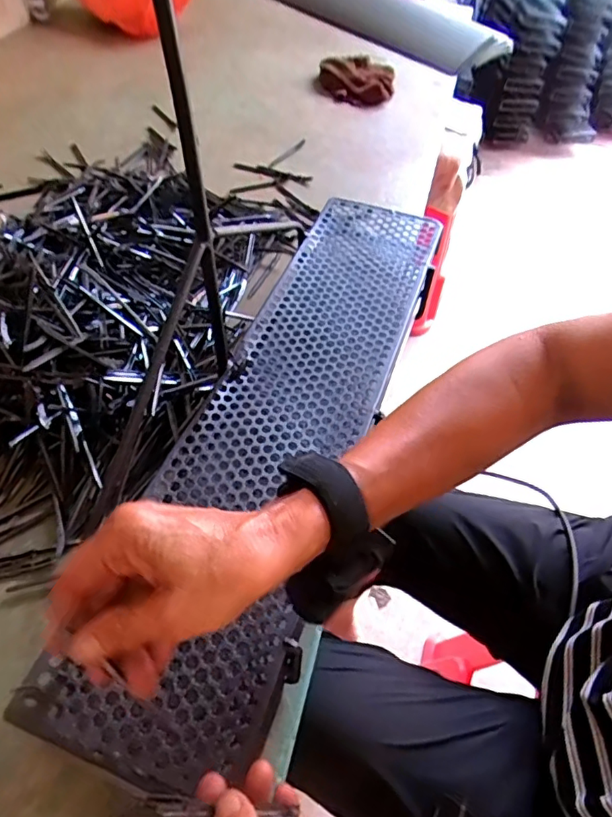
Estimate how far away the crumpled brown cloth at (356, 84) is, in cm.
96.6
